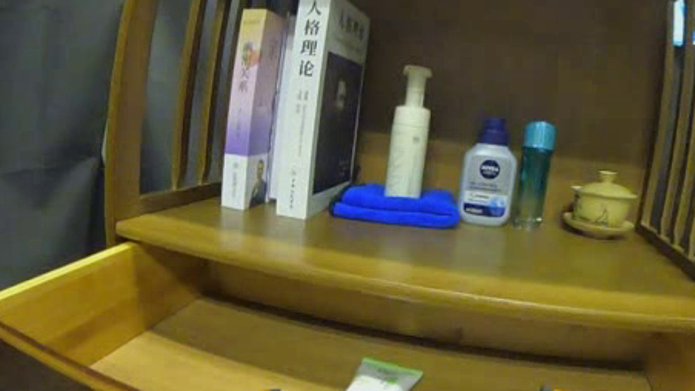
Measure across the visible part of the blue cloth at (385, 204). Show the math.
Actual span ≈ 12.9 cm
Edges: (336, 201), (456, 210)
Span in the image = √((456 - 336)² + (210 - 201)²) = 120 px
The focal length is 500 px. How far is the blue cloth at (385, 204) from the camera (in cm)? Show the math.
Distance from the camera = focal length · actual span / span in the image = 500 · 12.9 / 120 = 53.8 cm
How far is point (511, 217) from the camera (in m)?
0.604
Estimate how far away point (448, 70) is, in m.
0.669
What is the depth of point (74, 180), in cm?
79.6
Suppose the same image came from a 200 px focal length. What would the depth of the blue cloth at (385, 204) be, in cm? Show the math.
Distance from the camera = focal length · actual span / span in the image = 200 · 12.9 / 120 = 21.5 cm
